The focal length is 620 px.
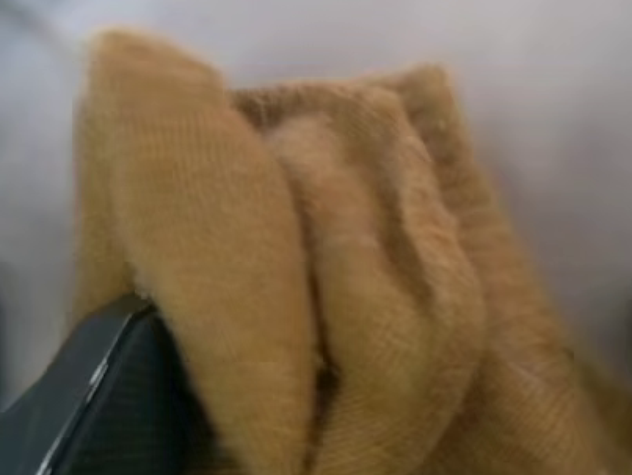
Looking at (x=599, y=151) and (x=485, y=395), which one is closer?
(x=485, y=395)

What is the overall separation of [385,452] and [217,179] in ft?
0.133

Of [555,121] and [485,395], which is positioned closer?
[485,395]

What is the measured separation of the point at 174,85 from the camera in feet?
0.287

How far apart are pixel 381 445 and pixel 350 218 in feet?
0.102

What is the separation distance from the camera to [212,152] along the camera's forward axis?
0.276ft

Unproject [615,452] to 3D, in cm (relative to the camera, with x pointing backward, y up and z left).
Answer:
(-7.9, -2.9, -4.0)

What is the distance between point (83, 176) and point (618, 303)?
0.284 feet

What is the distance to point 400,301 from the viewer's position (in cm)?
7.7

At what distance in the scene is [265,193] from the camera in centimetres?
8.5

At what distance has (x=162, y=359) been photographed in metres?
0.078

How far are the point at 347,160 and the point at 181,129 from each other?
0.027 metres

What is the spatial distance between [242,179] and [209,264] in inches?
0.51

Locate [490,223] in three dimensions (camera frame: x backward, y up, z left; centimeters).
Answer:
(-9.4, 0.2, -2.7)

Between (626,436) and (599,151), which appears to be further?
(599,151)

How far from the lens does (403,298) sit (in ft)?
0.256

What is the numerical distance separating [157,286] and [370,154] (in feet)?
0.128

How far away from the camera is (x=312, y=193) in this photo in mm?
90

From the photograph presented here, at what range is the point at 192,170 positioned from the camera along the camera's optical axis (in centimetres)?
8.3

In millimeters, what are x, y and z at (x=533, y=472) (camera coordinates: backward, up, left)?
(-72, -28, -26)

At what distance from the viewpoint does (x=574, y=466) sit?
7.3 cm
